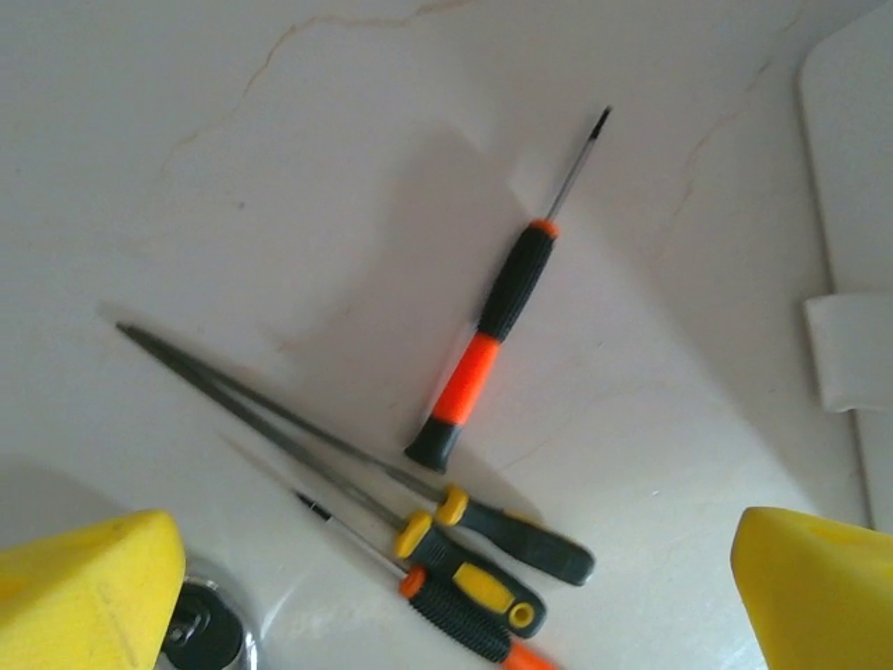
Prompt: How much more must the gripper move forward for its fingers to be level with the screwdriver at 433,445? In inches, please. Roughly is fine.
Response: 3

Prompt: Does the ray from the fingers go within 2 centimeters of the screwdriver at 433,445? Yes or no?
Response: no

